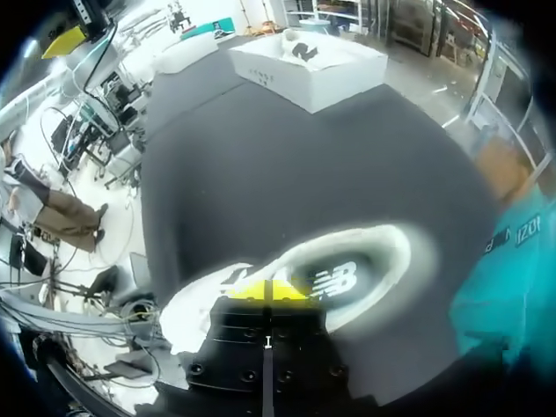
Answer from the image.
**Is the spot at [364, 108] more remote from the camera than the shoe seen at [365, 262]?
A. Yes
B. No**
A

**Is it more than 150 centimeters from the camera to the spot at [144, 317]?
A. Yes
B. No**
B

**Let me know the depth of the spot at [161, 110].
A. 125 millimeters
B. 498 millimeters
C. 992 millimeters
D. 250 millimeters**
B

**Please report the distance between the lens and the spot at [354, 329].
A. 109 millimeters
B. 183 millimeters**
B

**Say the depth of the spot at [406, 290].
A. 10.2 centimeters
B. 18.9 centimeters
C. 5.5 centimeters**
B

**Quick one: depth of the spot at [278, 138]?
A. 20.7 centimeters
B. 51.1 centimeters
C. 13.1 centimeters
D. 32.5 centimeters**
D

